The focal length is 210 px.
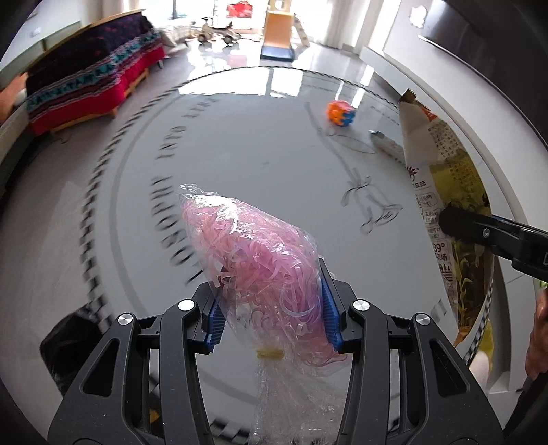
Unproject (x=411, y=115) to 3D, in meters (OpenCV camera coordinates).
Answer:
(0.079, -0.060, 0.093)

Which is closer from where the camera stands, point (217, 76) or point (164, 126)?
point (164, 126)

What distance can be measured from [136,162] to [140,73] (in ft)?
5.20

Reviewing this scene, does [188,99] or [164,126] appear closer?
[164,126]

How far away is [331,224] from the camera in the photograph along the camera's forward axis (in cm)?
23.3

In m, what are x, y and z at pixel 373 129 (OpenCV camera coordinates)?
(0.198, -0.180, 0.366)

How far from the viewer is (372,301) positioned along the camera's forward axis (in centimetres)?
19.1

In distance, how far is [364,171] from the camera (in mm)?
290

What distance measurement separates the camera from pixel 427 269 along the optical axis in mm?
219

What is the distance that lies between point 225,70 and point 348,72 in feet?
6.90

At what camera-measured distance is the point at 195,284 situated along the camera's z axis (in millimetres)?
178

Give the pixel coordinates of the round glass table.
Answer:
(239, 144)

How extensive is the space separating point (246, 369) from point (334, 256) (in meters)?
0.14

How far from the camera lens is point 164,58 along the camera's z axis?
62.20 inches

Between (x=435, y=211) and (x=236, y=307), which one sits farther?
(x=435, y=211)

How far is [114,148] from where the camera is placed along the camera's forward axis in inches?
9.82

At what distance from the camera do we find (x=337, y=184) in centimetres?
26.6

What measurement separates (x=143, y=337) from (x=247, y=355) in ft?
0.40
